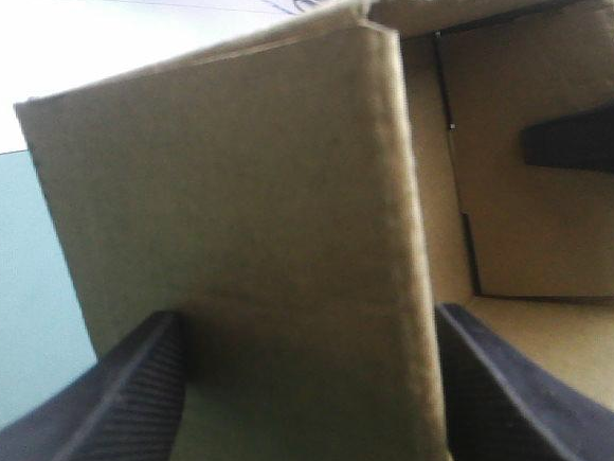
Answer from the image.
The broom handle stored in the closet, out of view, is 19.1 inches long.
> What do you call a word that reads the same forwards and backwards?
A word that reads the same in both directions is called a palindrome.
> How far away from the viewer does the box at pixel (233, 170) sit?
9.5 cm
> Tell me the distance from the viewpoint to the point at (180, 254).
11.1 cm
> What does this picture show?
A close-up view of brown cardboard, with blurry dark gripper fingers at the bottom edge and a pale blue and white surface on the left.
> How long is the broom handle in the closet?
The broom handle is 19.1 inches long.
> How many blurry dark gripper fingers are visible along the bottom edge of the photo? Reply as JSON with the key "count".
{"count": 2}
